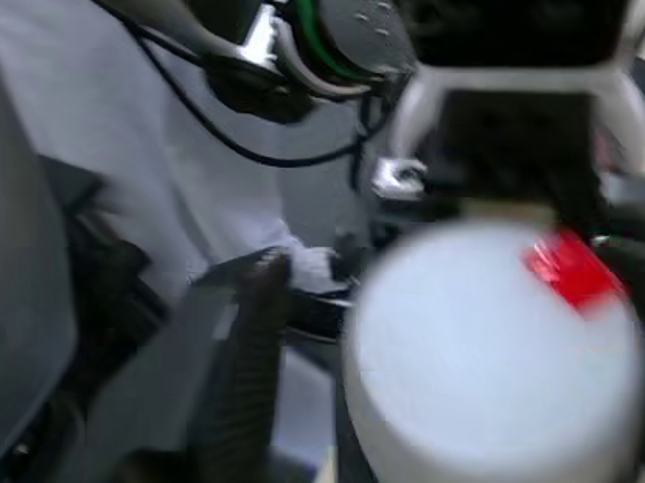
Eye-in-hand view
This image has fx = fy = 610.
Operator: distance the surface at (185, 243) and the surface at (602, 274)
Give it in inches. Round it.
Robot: My estimate is 37 in.
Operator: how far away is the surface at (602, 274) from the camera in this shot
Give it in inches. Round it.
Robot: The camera is 3 in from the surface at (602, 274).
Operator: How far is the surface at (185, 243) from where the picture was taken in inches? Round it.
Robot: The surface at (185, 243) sits about 39 in away.
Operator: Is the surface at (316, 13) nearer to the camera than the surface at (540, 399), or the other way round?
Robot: The surface at (540, 399) is closest.
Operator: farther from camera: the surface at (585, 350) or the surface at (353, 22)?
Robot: The surface at (353, 22) is more distant.
